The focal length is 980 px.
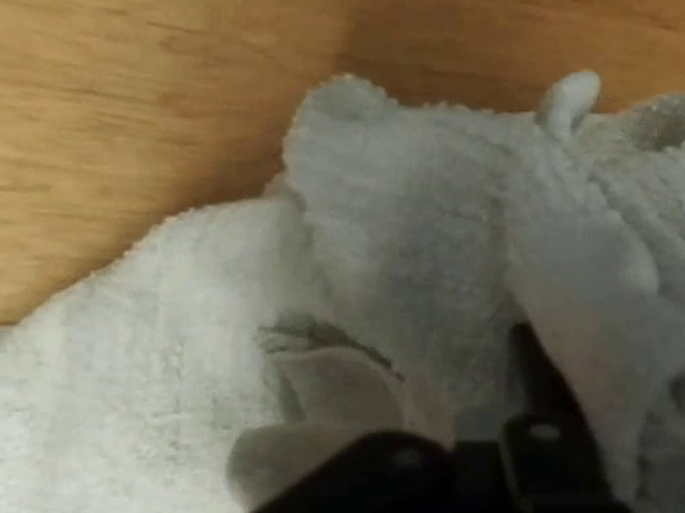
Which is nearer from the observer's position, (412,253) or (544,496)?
(544,496)

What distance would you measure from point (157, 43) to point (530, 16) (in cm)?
10.8

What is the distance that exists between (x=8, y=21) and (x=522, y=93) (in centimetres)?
14.5

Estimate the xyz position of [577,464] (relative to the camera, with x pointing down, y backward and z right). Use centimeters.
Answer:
(2.5, -11.7, 2.9)

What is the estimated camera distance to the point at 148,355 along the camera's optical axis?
0.766 feet

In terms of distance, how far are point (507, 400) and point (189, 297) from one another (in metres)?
0.101

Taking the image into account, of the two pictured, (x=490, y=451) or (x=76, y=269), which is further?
(x=76, y=269)

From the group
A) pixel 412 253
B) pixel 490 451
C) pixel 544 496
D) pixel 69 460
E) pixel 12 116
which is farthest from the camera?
pixel 12 116

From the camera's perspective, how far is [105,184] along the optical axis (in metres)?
0.277

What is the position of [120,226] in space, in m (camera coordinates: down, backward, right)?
(-0.008, -0.280, -0.062)

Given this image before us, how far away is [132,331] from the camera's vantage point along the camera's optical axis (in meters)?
0.236

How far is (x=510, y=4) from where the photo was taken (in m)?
0.286

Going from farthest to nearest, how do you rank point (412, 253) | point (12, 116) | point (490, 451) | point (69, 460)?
point (12, 116), point (69, 460), point (412, 253), point (490, 451)

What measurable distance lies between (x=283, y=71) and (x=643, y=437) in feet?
0.570

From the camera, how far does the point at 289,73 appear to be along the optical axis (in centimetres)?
28.0

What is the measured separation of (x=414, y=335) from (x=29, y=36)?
0.504 feet

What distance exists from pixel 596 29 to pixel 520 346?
0.543 ft

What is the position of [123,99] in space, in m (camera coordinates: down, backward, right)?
(-0.044, -0.275, -0.060)

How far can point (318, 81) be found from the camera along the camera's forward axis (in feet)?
0.922

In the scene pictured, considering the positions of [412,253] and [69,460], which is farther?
[69,460]

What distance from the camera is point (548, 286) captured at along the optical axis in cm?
15.3

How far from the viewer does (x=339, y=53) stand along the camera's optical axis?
281 mm

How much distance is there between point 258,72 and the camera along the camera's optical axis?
0.279 m
